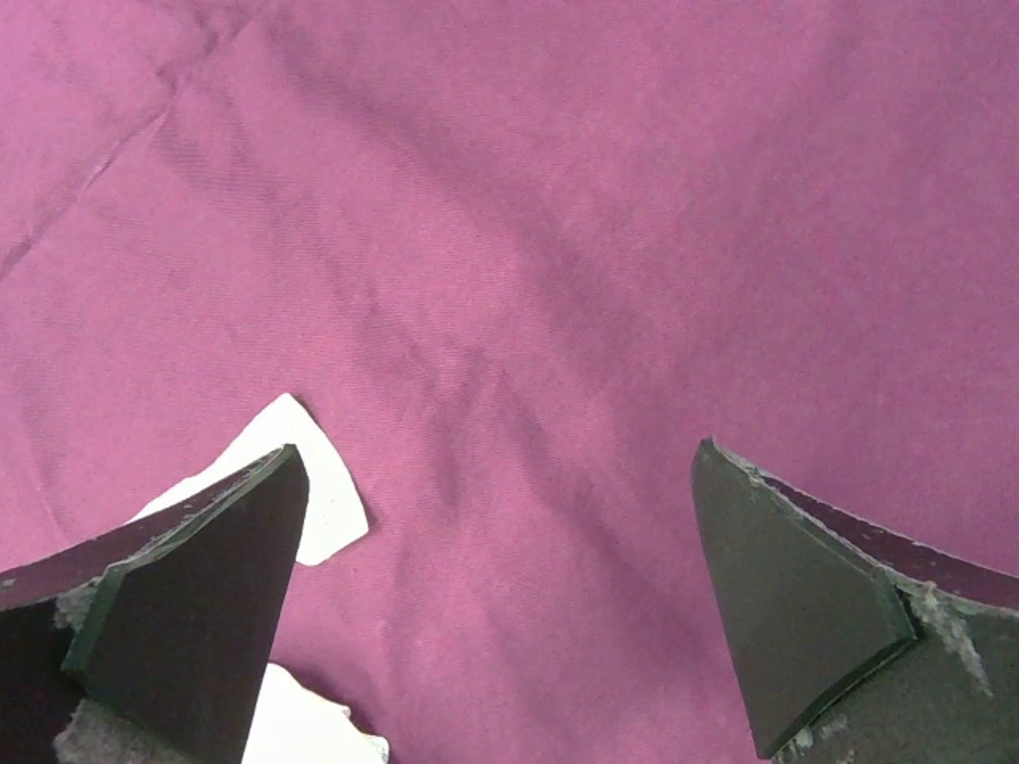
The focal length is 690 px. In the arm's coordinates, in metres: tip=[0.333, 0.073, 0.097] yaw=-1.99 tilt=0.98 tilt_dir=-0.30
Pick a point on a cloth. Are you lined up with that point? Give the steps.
Cloth: at (585, 234)
Where the gripper would land if lowered vertically: (542, 454)
Offset right in the picture ~ 0.015 m
Offset up in the picture ~ 0.075 m
Picture right, in the arm's axes = (cos(yaw), sin(yaw)) = (cos(-1.99), sin(-1.99)) = (-0.407, -0.913)
Picture up, in the arm's axes = (-sin(yaw), cos(yaw)) = (0.913, -0.407)
Move = offset right * picture right + offset up * picture up = 0.015 * (-0.407, -0.913) + 0.075 * (0.913, -0.407) = (0.062, -0.044) m
Target = tip + move = (0.333, 0.073) + (0.062, -0.044) = (0.395, 0.029) m
Distance to move = sqrt(0.062**2 + (-0.044)**2) = 0.076 m
Lined up (within 0.02 m)? 0.076 >= 0.02, so no
